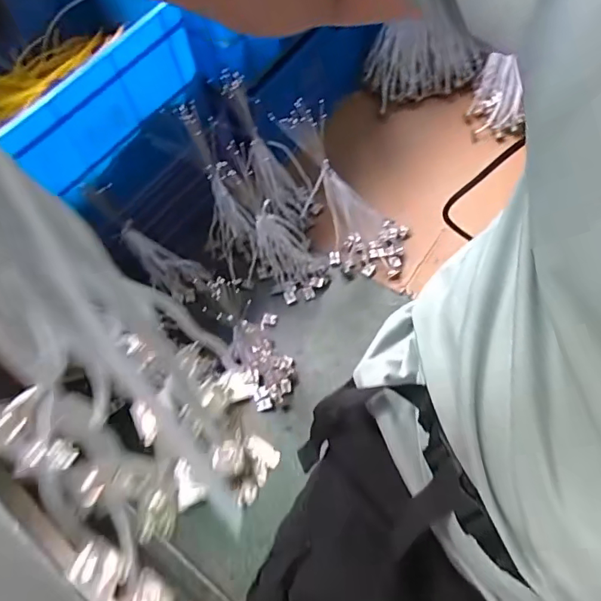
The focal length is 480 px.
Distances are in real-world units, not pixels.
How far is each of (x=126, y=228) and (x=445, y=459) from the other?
89.7 cm

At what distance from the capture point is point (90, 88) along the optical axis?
2.863 ft

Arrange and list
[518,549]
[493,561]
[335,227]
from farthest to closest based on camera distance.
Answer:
1. [335,227]
2. [493,561]
3. [518,549]

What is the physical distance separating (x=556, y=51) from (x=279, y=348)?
109.1 centimetres

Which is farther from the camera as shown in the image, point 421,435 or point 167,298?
point 167,298

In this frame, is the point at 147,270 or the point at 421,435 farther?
the point at 147,270

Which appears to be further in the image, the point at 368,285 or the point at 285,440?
the point at 368,285

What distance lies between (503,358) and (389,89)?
1.452m

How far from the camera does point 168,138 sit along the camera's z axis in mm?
1010

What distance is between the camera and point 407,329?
434 millimetres

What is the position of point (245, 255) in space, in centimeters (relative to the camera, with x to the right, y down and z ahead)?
(-15.8, -13.0, 138.3)

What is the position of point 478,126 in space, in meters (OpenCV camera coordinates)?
(0.546, -0.535, 1.471)

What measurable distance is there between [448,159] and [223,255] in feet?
2.469

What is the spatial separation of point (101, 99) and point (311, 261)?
62.9 cm

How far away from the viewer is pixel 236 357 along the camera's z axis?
1207 millimetres

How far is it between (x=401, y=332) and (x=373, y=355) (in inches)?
1.38

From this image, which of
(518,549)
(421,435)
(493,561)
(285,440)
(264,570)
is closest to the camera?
(518,549)

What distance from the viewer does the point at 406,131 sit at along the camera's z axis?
4.885ft

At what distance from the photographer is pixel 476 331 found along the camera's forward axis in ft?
0.956

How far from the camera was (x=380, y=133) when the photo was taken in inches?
58.54

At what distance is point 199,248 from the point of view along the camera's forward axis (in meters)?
1.383

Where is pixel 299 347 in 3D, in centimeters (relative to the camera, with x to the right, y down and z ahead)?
(-0.4, 12.2, 123.4)

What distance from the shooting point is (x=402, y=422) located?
1.226ft
